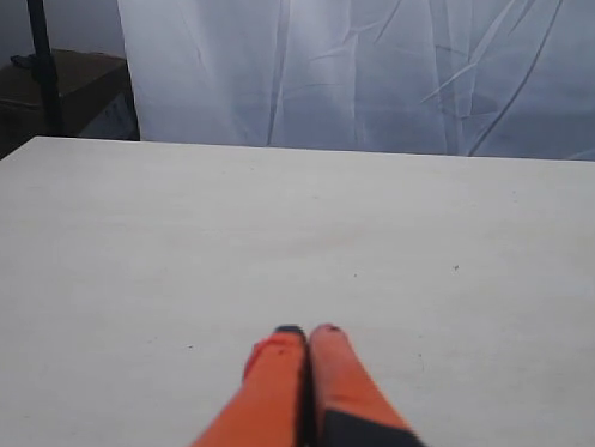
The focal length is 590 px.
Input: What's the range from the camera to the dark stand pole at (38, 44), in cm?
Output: 76.8
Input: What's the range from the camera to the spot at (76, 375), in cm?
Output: 38.2
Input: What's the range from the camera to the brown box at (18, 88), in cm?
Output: 85.6
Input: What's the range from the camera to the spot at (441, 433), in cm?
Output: 34.2
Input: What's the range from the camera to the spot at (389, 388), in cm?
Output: 37.0
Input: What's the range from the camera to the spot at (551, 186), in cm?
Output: 60.6
